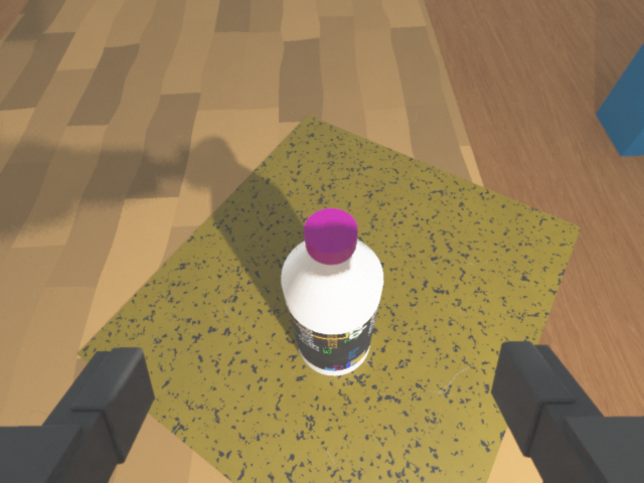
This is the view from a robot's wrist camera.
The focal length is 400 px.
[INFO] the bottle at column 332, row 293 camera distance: 9.3 inches
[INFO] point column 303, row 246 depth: 9.8 inches
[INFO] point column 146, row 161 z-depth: 19.8 inches
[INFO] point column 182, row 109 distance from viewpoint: 21.9 inches
